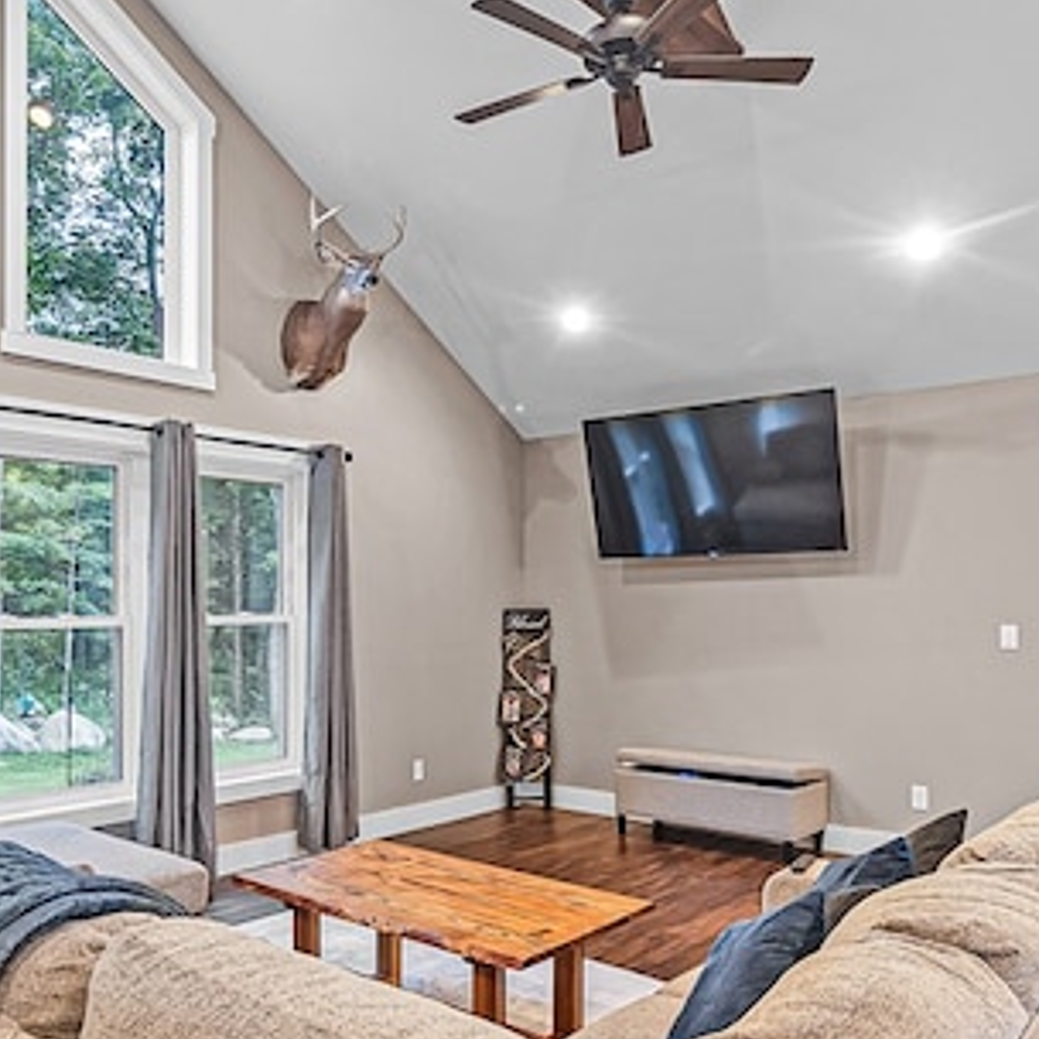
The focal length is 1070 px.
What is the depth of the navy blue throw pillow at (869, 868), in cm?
192.2
